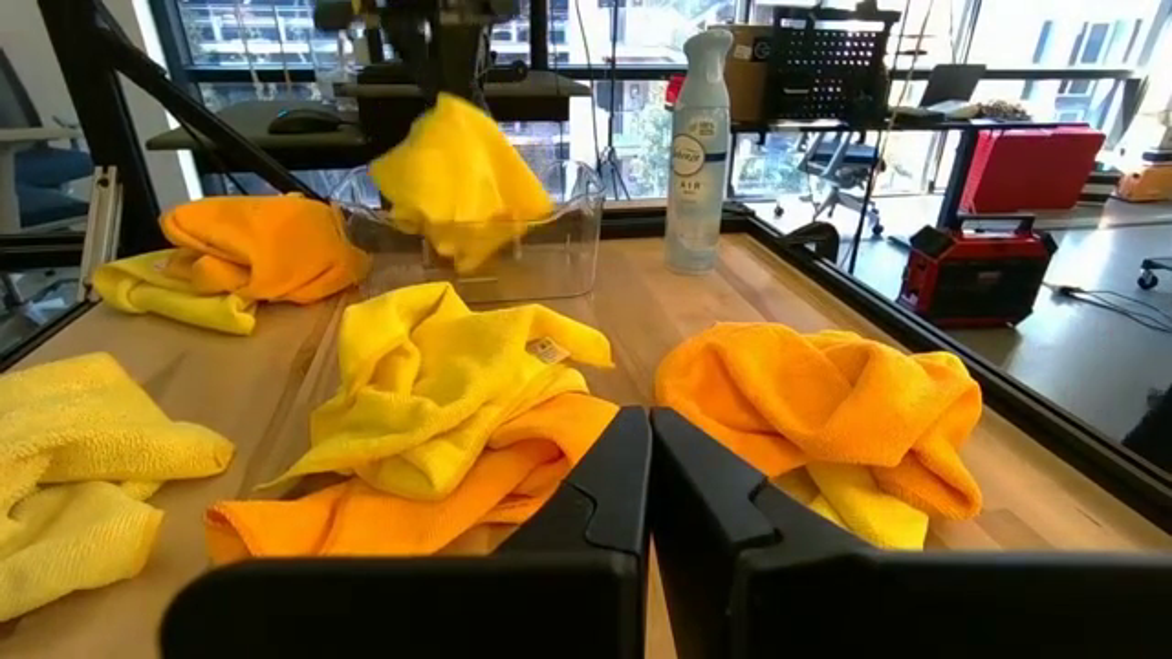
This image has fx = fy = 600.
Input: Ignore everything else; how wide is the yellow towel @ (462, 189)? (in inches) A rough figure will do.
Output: Around 5 inches.
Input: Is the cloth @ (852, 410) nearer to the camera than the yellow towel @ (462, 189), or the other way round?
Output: The cloth.
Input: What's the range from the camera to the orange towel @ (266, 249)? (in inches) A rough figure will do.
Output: Around 22 inches.
